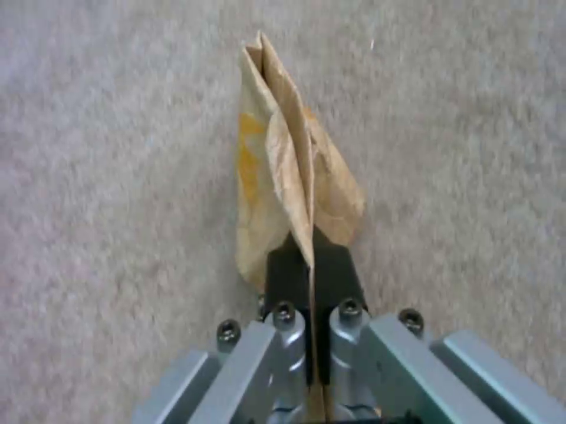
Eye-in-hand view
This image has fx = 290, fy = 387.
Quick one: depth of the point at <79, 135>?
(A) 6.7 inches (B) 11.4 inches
A
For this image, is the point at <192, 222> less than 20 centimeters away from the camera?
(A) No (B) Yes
B
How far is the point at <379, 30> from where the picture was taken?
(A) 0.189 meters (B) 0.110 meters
A
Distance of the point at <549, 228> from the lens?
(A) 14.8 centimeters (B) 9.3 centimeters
A
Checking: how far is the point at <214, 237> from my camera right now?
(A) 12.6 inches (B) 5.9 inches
B
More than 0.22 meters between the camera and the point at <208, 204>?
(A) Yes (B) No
B
